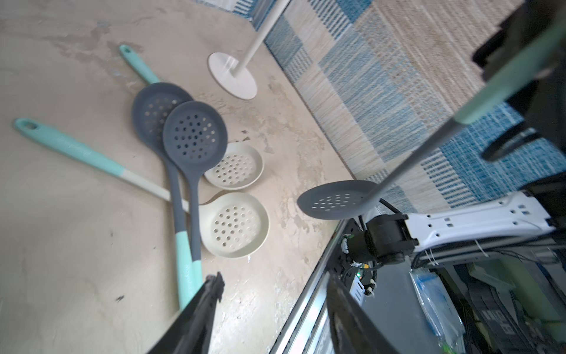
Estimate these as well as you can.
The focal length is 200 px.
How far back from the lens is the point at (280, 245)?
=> roughly 37.7 centimetres
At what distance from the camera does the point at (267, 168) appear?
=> roughly 44.9 centimetres
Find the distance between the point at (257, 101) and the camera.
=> roughly 54.3 centimetres
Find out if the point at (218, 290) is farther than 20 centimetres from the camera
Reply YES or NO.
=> NO
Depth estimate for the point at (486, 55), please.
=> roughly 13.8 centimetres
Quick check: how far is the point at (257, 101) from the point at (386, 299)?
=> roughly 58.7 centimetres
